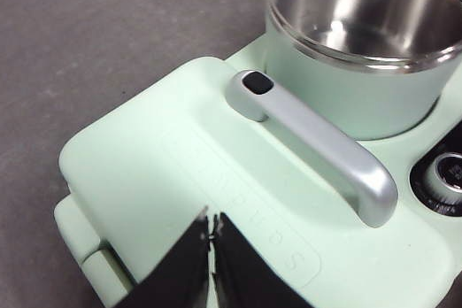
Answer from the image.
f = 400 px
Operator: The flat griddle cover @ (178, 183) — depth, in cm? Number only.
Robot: 28.7
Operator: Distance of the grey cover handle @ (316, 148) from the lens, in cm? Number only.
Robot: 25.5
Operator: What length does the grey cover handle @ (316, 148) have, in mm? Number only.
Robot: 138
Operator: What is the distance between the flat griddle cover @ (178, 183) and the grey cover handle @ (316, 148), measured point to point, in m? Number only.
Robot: 0.099
